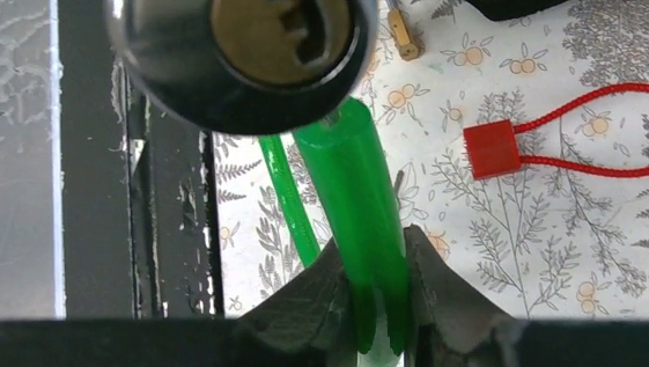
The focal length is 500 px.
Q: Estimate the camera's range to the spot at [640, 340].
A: 0.031m.
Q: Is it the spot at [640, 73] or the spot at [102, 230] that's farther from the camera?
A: The spot at [102, 230].
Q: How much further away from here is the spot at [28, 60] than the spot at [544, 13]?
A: 0.115m.
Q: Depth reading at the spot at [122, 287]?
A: 0.386m.
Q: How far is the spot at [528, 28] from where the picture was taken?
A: 0.323m.
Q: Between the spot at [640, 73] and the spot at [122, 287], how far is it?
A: 0.390m.
